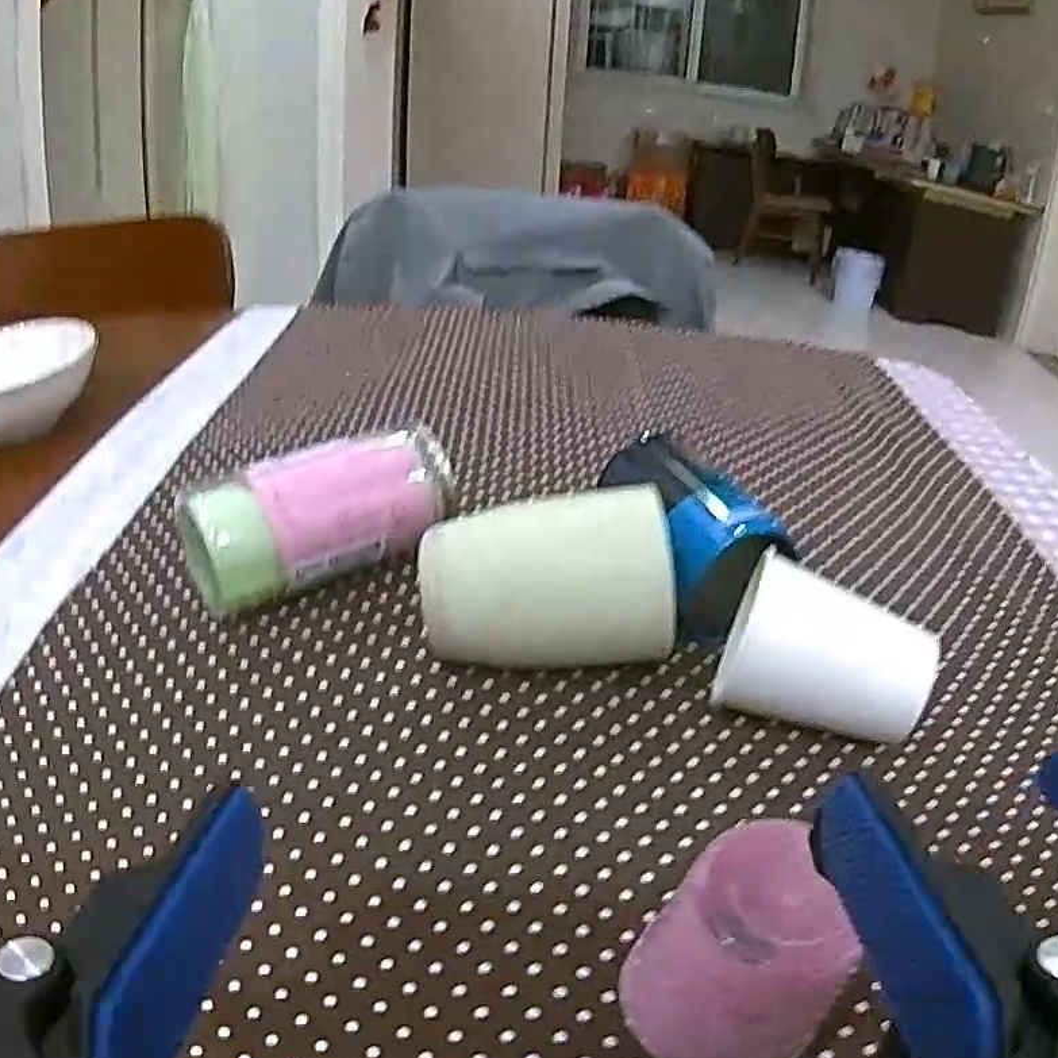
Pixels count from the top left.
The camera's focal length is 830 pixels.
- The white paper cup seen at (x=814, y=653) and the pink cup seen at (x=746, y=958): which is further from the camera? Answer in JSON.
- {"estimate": "white paper cup"}
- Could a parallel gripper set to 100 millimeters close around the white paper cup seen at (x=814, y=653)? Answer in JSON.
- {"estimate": true}
